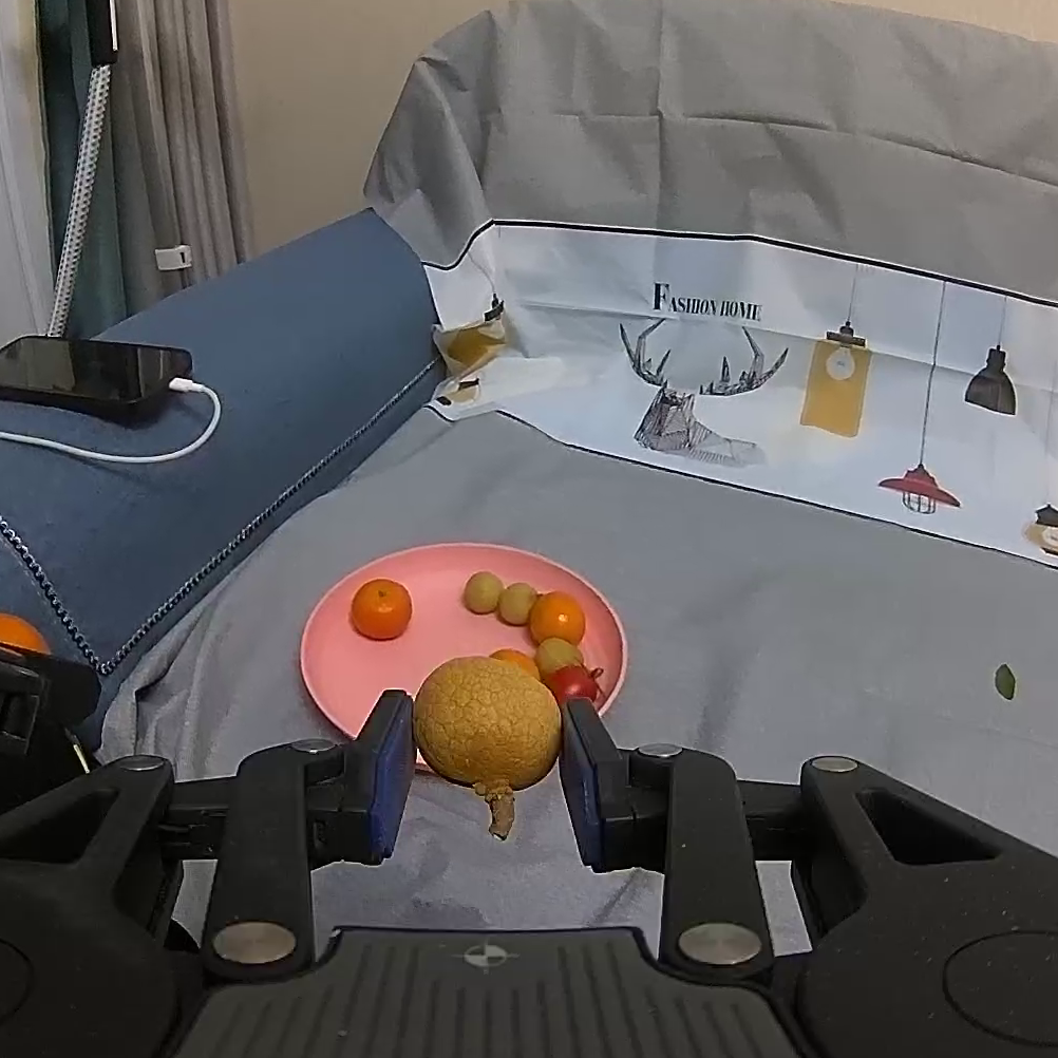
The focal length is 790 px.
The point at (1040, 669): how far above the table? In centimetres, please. Its height is 0.0 centimetres.
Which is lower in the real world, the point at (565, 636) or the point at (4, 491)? The point at (565, 636) is lower.
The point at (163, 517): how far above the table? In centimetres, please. Its height is 10.0 centimetres.
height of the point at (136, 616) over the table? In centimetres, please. It's 5.8 centimetres up.
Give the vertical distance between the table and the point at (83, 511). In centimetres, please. It's 13.5 centimetres up.
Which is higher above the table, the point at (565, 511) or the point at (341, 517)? The point at (341, 517) is higher.
